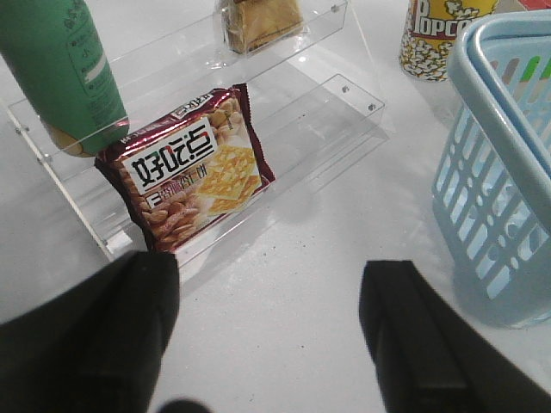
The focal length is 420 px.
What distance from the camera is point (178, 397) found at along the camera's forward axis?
34.3 cm

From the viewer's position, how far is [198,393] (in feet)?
1.13

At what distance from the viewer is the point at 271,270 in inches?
16.09

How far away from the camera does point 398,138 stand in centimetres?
51.4

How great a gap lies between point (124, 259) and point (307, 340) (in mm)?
296

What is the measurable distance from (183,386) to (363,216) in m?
0.24

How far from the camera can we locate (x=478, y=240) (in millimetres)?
366

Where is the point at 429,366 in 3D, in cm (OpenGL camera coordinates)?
(2.7, -3.1, -7.5)

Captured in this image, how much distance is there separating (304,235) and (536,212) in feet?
0.74

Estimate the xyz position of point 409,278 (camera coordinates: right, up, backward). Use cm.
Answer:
(3.2, -2.2, -10.2)

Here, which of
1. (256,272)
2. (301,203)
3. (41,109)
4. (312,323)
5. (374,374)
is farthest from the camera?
(301,203)

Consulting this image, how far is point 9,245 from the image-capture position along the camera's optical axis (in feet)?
1.39

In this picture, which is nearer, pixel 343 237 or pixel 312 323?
pixel 312 323

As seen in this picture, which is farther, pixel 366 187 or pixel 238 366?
pixel 366 187

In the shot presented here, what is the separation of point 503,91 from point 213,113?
220 mm

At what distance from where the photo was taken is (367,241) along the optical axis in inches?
16.89

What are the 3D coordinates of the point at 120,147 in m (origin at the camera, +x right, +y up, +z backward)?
(-0.124, 0.032, -0.336)

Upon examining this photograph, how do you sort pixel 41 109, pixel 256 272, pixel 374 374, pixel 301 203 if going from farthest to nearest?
pixel 301 203, pixel 256 272, pixel 374 374, pixel 41 109

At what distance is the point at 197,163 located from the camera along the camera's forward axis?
1.221 feet

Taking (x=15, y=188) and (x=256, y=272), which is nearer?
(x=256, y=272)

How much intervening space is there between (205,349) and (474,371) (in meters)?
0.33

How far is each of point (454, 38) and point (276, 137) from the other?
24.5 cm

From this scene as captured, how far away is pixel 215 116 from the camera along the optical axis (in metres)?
0.36
